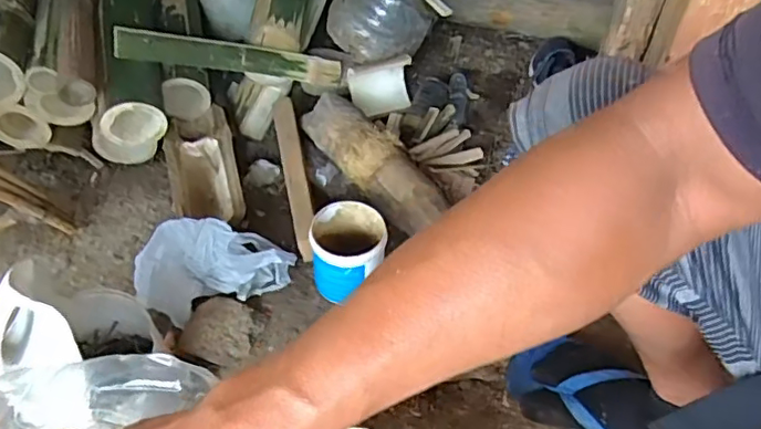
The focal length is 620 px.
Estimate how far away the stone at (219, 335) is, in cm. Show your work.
Edge pixels: (184, 325), (250, 349)
True size ~ 8.8 cm
Size in pixels = sqrt((250 - 184)**2 + (349 - 325)**2) = 70 px
Depth = focal length * true size / size in pixels = 620 * 8.8 / 70 = 77.9 cm
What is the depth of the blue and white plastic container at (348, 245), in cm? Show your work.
Edge pixels: (338, 201), (338, 303)
True size ~ 13.4 cm
Size in pixels = 303 - 201 = 102 px
Depth = focal length * true size / size in pixels = 620 * 13.4 / 102 = 81.5 cm
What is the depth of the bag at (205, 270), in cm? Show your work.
Edge pixels: (138, 300), (278, 246)
True size ~ 19.4 cm
Size in pixels = sqrt((278 - 138)**2 + (300 - 246)**2) = 150 px
Depth = focal length * true size / size in pixels = 620 * 19.4 / 150 = 80.2 cm
